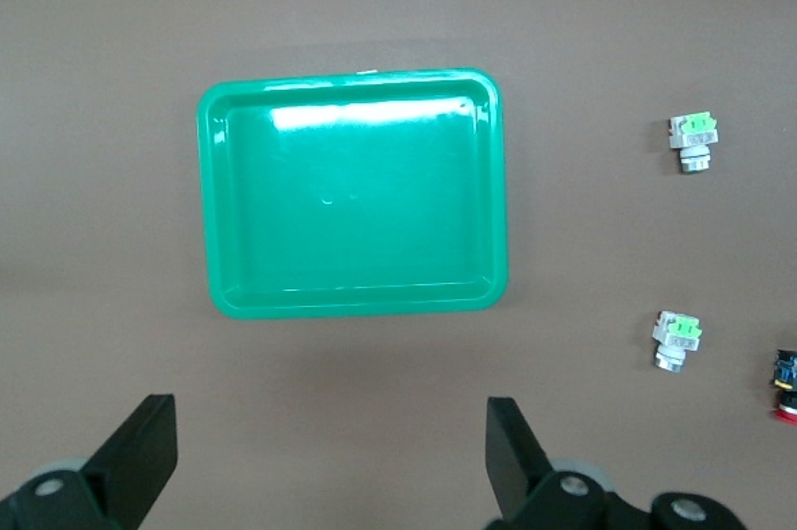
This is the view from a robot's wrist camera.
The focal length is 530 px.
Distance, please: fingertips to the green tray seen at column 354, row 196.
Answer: 44.7 centimeters
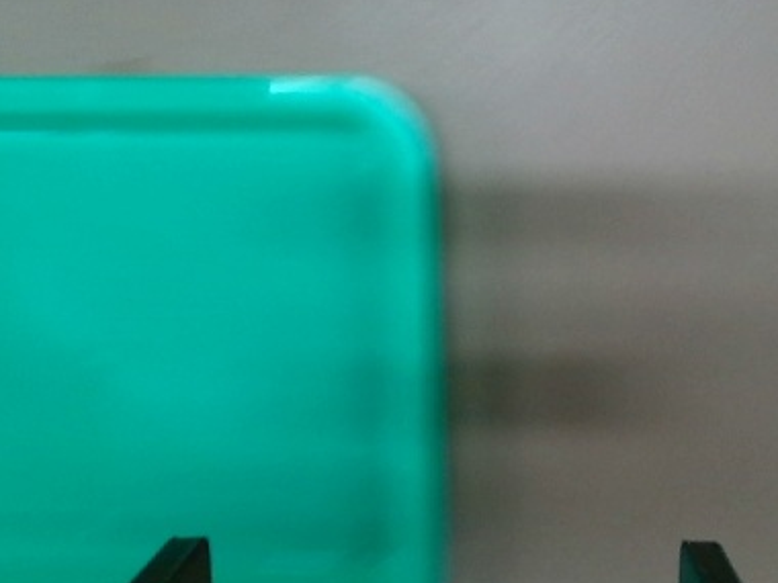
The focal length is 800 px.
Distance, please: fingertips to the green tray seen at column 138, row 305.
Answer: 27.4 centimeters
